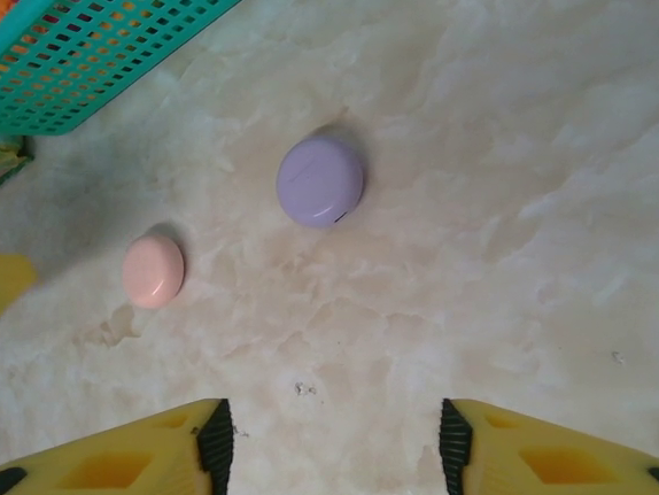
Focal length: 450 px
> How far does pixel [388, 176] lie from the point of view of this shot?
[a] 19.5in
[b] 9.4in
b
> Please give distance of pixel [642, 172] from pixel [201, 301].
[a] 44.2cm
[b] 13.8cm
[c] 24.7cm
c
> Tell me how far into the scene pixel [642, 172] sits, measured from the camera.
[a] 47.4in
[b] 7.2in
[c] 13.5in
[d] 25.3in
b
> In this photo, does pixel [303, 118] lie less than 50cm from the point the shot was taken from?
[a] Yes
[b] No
a
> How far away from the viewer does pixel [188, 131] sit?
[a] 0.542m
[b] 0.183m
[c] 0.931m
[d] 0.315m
d
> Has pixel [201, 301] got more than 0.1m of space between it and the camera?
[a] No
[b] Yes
b
